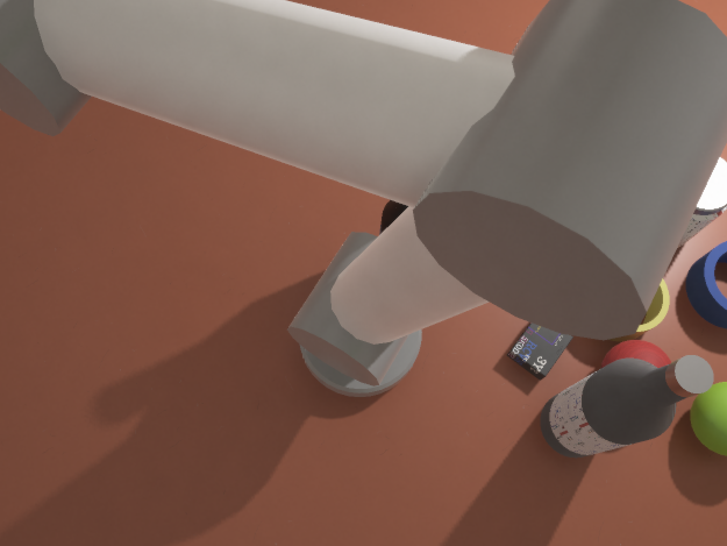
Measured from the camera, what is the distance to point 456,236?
317 millimetres

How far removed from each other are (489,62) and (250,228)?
61.0 centimetres

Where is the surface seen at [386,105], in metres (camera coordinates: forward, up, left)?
(0.322, 0.077, -0.011)

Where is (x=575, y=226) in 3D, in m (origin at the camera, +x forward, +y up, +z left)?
(0.259, 0.017, -0.078)

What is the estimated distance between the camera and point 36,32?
16.17 inches

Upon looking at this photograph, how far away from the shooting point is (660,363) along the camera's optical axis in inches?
30.55

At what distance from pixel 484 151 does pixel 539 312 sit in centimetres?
9.4

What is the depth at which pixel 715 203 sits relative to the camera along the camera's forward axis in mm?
792

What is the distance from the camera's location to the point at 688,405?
834 mm

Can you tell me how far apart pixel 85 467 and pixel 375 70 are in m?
0.644

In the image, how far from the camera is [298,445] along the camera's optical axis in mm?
805

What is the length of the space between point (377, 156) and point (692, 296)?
0.675m

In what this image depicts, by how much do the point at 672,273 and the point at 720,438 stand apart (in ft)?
0.719

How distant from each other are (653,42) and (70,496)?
74.5 centimetres

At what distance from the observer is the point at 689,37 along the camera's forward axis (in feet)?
0.949

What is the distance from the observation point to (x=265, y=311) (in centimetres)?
85.7

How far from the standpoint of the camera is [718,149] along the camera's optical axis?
0.303 metres

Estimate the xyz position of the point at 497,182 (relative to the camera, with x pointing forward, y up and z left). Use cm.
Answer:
(27.2, 3.5, -5.2)
